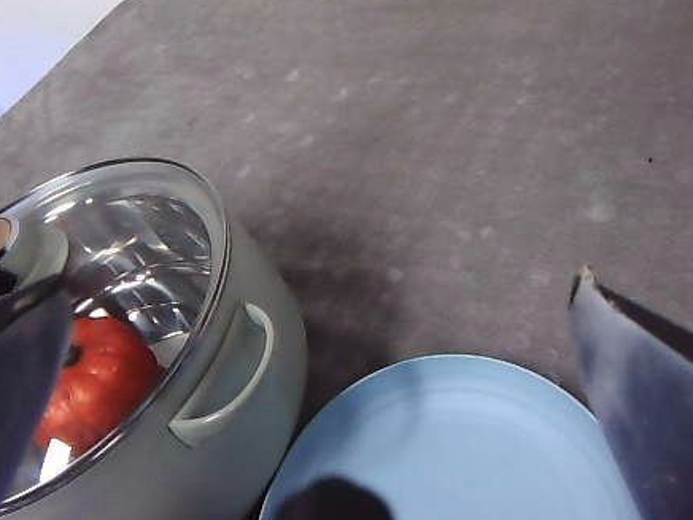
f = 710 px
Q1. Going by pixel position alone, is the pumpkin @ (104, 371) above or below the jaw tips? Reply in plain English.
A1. In the picture, the pumpkin @ (104, 371) is below the jaw tips.

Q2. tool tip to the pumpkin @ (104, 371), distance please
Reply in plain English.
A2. The Euclidean distance from the gripper fingertips to the pumpkin @ (104, 371) is 32.0 centimeters.

